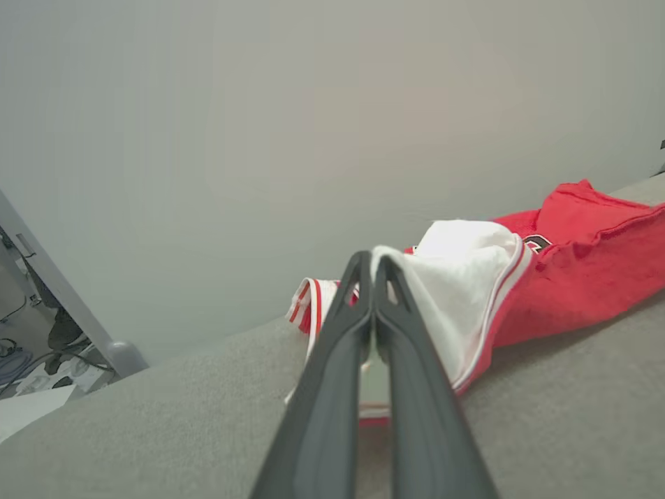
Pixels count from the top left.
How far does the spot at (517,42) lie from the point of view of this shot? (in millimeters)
It's roughly 490 millimetres from the lens.
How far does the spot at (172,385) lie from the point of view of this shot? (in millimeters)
It's roughly 320 millimetres from the lens.
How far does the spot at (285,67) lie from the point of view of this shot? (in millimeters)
It's roughly 442 millimetres from the lens.
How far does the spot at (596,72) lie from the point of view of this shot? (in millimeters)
It's roughly 546 millimetres from the lens.
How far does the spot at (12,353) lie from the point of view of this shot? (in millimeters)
It's roughly 1072 millimetres from the lens.
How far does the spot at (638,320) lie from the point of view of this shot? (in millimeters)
It's roughly 248 millimetres from the lens.
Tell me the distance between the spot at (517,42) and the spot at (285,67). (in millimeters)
Straight line: 361 millimetres.
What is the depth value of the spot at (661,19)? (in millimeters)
Its depth is about 525 millimetres.
